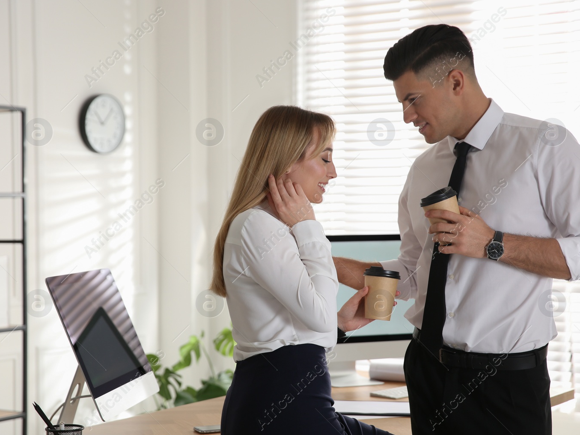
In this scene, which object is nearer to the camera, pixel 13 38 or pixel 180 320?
pixel 13 38

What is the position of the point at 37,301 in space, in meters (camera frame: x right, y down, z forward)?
(-1.49, 0.50, 3.37)

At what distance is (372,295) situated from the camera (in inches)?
63.3

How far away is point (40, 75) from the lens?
3385 millimetres

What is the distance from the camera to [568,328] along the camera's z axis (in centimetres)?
320

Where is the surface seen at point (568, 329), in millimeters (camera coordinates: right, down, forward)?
(1582, 635, 3202)

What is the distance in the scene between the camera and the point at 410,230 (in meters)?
1.98

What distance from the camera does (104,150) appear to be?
150 inches

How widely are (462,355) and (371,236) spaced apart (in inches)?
37.8

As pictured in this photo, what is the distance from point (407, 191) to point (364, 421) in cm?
80

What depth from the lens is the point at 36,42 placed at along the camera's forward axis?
337 cm

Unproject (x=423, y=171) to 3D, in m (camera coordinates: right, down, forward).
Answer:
(0.45, -0.15, 1.90)

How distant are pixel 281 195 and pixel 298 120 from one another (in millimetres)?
211

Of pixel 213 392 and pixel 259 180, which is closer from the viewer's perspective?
pixel 259 180

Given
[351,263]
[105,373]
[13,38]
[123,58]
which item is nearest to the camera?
[105,373]

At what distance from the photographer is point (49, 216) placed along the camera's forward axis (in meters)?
3.47

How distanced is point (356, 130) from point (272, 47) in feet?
2.78

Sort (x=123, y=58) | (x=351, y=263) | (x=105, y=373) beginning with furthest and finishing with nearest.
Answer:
(x=123, y=58) → (x=351, y=263) → (x=105, y=373)

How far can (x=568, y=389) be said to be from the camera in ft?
7.67

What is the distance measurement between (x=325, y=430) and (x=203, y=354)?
3.06 metres

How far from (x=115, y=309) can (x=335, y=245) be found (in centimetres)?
97

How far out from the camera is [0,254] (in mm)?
3273

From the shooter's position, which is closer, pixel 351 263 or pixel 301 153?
pixel 301 153
